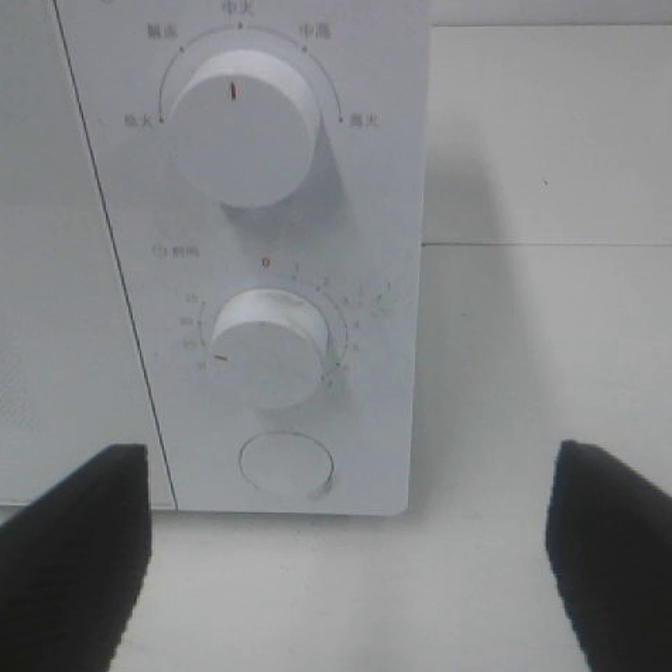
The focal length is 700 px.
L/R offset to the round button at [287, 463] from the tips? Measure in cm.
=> left 2.0
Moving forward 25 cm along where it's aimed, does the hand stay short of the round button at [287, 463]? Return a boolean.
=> false
